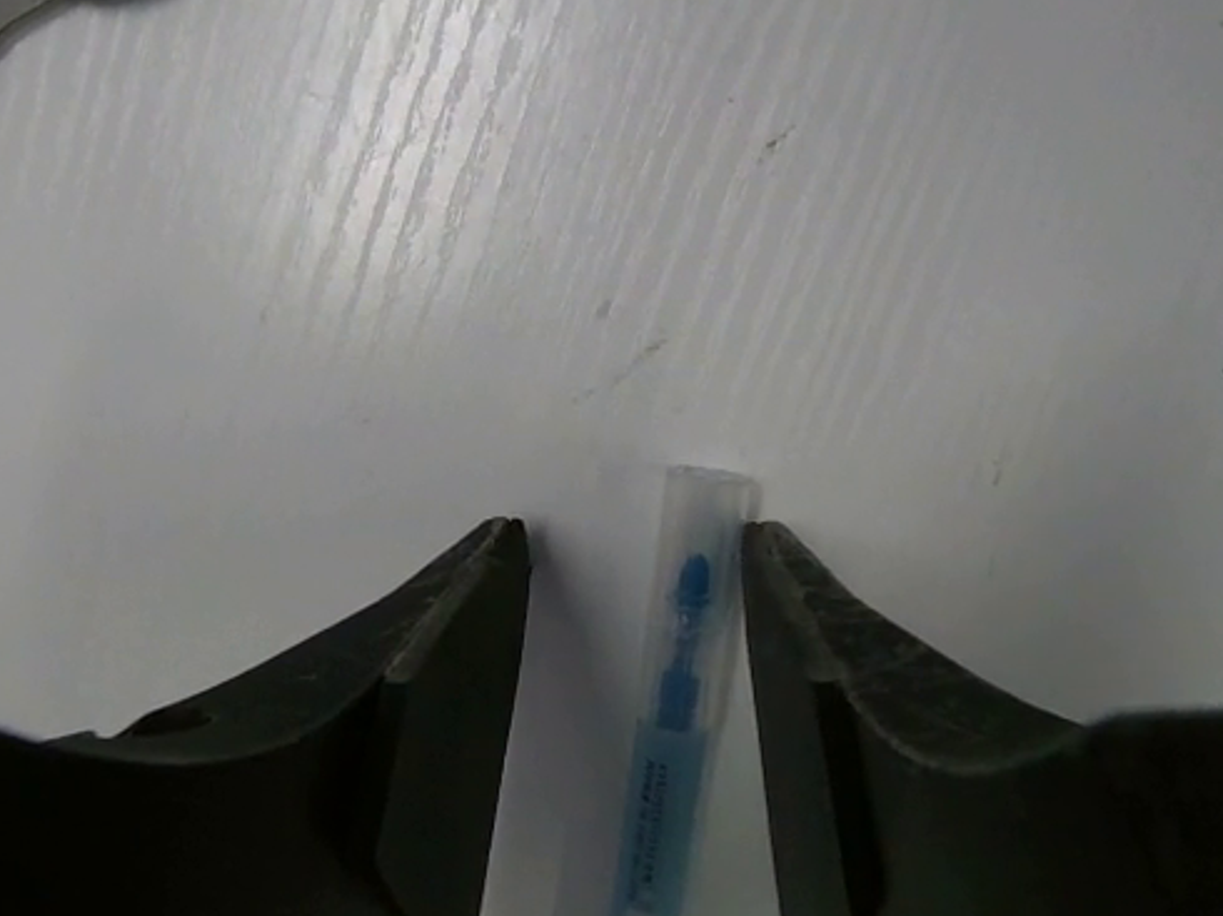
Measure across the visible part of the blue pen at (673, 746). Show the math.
Real size ≈ 1.1 cm
Edges: (635, 741), (707, 751)
Size in pixels = sqrt((707 - 635)^2 + (751 - 741)^2) = 73 px
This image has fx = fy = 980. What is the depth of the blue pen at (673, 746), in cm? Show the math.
Distance = focal length * real size / size in pixels = 980 * 1.1 / 73 = 14.8 cm
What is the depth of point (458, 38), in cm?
14.1
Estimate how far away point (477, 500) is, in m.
0.15
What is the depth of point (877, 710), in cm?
7.6
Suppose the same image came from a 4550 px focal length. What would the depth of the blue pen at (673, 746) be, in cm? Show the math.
Distance = focal length * real size / size in pixels = 4550 * 1.1 / 73 = 68.6 cm
